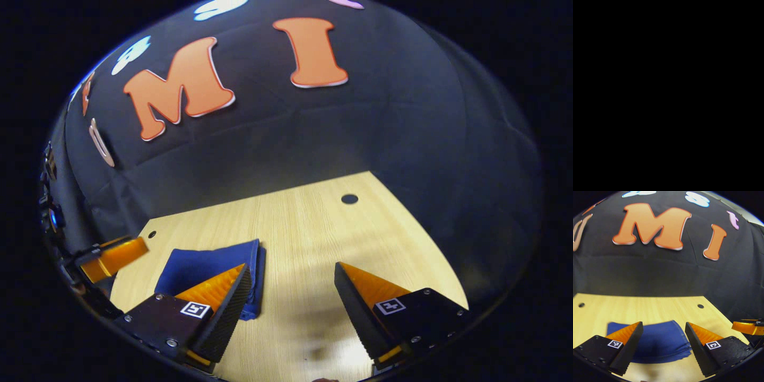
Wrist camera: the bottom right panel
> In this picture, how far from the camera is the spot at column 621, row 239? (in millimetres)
About 291 millimetres.
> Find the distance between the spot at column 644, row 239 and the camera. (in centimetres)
Depth: 31.9 centimetres.
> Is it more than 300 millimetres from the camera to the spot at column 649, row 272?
Yes
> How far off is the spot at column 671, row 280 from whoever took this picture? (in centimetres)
Roughly 51.5 centimetres.
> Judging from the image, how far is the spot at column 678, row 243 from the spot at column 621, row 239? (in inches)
About 10.8 inches, straight-line.
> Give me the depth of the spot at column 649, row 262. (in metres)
Depth: 0.411 metres.
